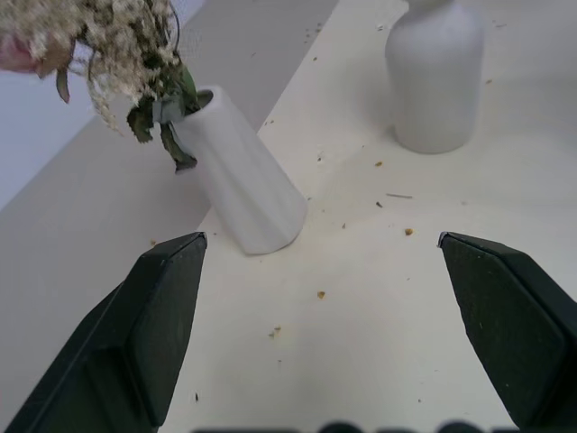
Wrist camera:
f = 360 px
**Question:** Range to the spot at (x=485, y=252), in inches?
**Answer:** about 3.2 in

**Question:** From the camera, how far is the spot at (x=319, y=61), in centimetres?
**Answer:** about 51.9 cm

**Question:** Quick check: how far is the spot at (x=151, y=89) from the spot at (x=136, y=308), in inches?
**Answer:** about 6.4 in

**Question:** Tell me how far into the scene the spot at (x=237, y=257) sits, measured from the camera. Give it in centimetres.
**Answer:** about 34.0 cm

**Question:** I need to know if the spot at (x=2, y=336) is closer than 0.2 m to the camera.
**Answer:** no

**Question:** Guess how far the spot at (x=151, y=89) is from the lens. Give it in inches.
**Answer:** about 7.6 in

